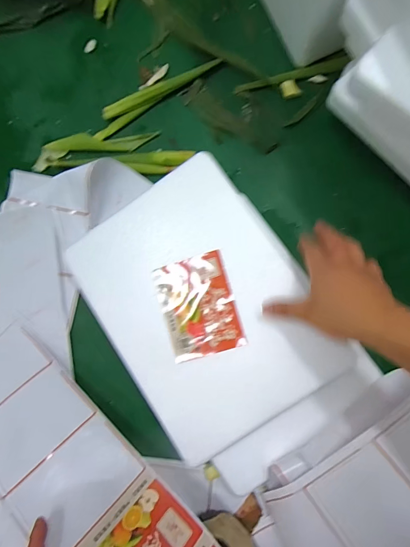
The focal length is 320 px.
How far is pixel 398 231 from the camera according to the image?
458 millimetres

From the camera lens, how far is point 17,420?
1.350ft

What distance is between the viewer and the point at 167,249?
431 millimetres

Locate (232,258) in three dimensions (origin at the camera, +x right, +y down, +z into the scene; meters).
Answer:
(0.036, -0.020, 0.415)

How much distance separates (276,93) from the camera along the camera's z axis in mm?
487

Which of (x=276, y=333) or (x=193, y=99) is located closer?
(x=276, y=333)

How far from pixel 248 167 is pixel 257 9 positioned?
9.96 inches

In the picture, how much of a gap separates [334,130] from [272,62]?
0.480ft

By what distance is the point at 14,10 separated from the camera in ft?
1.735

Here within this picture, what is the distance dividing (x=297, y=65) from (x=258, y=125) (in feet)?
0.364

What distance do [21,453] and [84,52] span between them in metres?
0.595

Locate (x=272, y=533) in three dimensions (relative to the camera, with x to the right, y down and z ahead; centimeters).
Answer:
(9.2, 35.5, 43.0)

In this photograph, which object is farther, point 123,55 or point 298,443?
point 123,55

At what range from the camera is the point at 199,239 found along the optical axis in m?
0.425

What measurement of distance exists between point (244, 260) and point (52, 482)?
356 millimetres

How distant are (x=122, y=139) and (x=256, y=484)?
0.540m

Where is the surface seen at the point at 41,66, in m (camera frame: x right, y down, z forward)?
(-0.251, -0.317, 0.486)

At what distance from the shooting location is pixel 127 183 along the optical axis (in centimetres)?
48.2

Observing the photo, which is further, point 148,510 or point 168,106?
point 168,106

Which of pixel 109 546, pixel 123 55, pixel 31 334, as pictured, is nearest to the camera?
pixel 109 546

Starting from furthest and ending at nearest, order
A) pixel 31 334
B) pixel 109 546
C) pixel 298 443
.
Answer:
1. pixel 31 334
2. pixel 298 443
3. pixel 109 546

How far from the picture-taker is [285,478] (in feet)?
1.242

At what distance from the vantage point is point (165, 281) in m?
0.427
